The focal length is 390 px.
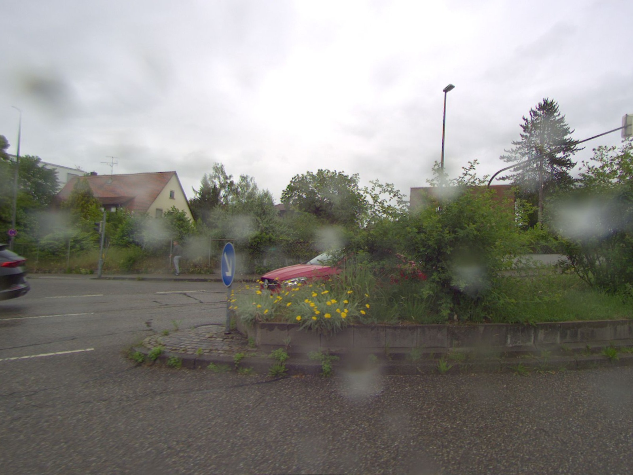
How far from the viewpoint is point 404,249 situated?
5.79m

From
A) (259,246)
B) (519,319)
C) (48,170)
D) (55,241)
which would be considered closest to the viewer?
(519,319)

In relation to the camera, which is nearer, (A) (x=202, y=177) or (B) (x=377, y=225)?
(B) (x=377, y=225)

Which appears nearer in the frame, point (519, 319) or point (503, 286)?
point (519, 319)

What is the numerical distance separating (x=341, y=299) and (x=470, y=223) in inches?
97.3

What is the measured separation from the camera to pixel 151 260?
21.5m

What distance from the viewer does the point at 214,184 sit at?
67.9 metres

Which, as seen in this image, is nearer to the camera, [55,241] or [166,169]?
[55,241]

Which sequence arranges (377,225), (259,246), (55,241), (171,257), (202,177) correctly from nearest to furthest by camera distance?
1. (377,225)
2. (259,246)
3. (171,257)
4. (55,241)
5. (202,177)

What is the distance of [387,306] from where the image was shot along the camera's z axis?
219 inches

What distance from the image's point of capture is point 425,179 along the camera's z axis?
19.0 feet

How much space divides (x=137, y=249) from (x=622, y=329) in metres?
22.0

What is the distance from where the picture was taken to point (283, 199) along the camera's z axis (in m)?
64.2

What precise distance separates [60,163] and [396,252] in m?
70.1

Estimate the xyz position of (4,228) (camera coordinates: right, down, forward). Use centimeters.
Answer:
(-2288, -64, 2858)

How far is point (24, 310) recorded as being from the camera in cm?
801

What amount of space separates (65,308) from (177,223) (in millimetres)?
14230

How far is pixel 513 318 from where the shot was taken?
5.09 m

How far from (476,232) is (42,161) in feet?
231

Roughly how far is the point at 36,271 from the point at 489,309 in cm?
870

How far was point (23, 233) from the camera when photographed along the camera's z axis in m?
30.0

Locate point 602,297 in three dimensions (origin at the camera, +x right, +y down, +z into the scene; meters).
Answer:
(4.59, 0.93, 6.25)

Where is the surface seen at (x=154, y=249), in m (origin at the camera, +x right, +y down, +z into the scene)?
(-9.08, 0.67, 21.87)
